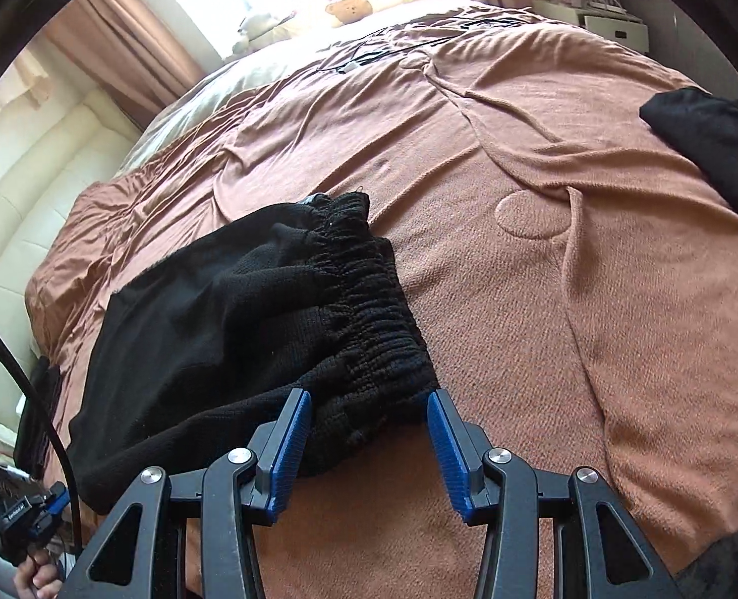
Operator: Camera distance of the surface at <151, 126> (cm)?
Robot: 100.3
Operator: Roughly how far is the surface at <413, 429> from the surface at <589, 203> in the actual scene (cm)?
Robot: 18.9
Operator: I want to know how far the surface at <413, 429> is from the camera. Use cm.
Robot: 15.7
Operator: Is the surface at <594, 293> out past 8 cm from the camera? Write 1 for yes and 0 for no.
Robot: 1
